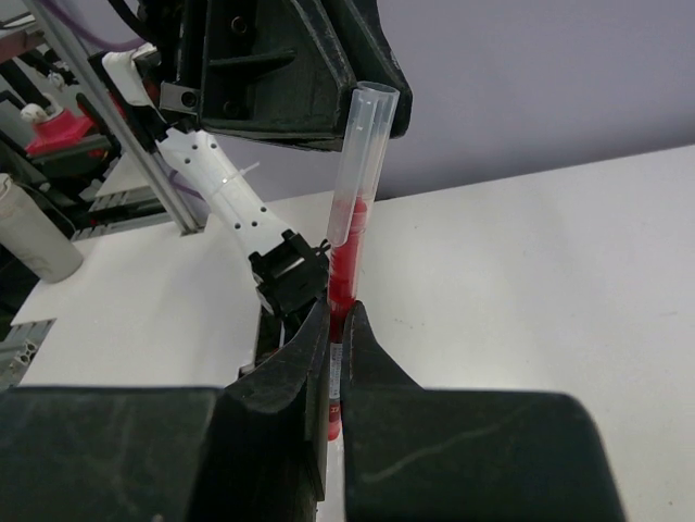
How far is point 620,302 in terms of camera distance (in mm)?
514

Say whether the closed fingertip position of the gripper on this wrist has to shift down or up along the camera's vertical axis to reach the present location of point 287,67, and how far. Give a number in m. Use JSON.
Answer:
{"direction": "up", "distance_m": 0.079}

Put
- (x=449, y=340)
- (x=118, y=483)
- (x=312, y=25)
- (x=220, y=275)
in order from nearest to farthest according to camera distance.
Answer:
(x=118, y=483) → (x=312, y=25) → (x=449, y=340) → (x=220, y=275)

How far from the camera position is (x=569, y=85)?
2.150 ft

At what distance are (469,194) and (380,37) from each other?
607 mm

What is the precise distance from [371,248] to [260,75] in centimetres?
53.1

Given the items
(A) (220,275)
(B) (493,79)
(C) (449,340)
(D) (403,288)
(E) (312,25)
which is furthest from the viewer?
(A) (220,275)

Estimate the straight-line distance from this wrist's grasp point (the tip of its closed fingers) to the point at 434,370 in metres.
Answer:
0.389

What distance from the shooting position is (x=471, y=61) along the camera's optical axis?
62.6 centimetres

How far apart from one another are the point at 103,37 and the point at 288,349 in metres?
0.678

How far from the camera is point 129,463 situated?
31 millimetres

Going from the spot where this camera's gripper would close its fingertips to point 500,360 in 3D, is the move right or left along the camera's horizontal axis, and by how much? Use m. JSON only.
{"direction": "right", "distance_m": 0.173}

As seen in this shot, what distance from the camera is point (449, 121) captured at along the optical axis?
69.2 cm

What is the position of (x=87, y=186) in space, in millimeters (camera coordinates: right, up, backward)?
(-1135, 300, -1776)

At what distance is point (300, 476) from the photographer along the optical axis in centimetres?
6.2

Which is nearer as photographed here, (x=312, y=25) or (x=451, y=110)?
(x=312, y=25)

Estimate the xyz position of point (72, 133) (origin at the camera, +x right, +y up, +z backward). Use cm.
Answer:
(-81.6, 35.7, -120.8)

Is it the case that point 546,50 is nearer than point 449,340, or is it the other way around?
point 449,340

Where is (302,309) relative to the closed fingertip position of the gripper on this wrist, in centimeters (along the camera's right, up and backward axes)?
(-5.9, -4.2, -36.1)

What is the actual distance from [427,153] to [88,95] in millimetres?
531

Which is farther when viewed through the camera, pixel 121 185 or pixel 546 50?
pixel 121 185

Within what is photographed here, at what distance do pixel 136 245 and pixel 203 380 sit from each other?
38.4 centimetres

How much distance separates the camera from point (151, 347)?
63.2 cm

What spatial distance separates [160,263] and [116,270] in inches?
3.56

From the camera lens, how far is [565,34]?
0.602 meters

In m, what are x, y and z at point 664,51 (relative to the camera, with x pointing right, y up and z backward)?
(0.454, 0.305, -0.624)

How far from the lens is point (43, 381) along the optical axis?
630 mm
